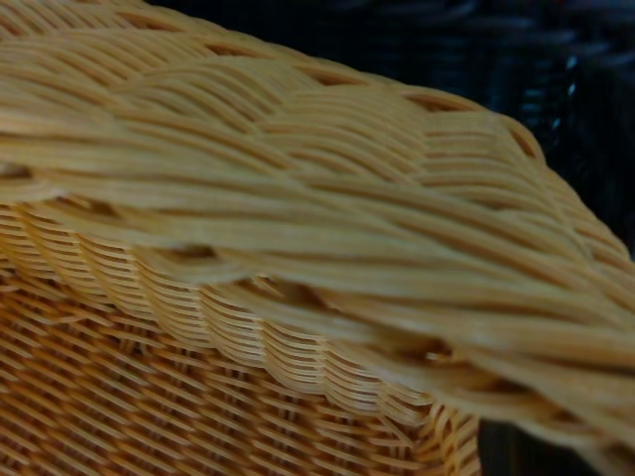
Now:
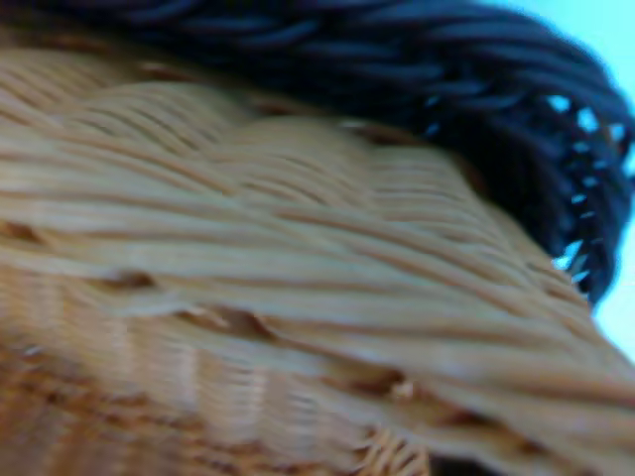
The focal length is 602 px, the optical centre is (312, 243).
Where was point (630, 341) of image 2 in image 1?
out of view
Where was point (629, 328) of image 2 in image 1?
out of view
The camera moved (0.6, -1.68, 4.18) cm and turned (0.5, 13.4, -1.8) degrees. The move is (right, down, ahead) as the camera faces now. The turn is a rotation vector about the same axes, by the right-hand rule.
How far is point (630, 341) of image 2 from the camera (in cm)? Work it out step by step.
Match in image 1: out of view, so can't triangulate
Estimated depth ≈ 25.6 cm
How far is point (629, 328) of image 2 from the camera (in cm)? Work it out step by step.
Match in image 1: out of view, so can't triangulate
Estimated depth ≈ 25.2 cm
